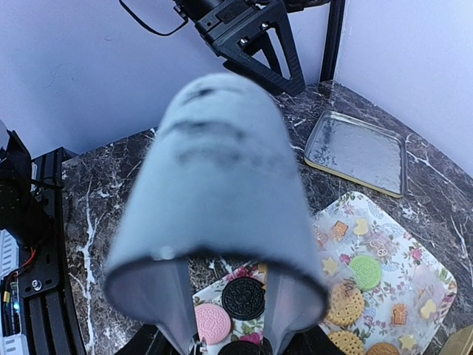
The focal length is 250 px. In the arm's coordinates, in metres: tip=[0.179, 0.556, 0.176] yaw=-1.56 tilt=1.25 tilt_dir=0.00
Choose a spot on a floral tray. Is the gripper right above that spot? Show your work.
Floral tray: pixel (416, 280)
Where the gripper would land: (230, 350)
Error right in the picture ≈ 0.230 m
Error up in the picture ≈ 0.051 m
Picture right, in the arm's axes = (cos(yaw), sin(yaw)) = (cos(-1.56), sin(-1.56)) = (0.011, -1.000)
Picture up, in the arm's axes = (-sin(yaw), cos(yaw)) = (1.000, 0.011)
Move = error right × picture right + error up × picture up = 0.230 × (0.011, -1.000) + 0.051 × (1.000, 0.011) = (0.054, -0.229) m
Goal = tip + move = (0.179, 0.556) + (0.054, -0.229) = (0.233, 0.327) m
Length of the move = √(0.054² + (-0.229)²) = 0.235 m
Lined up (within 0.02 m)? 0.235 ≥ 0.02, so no
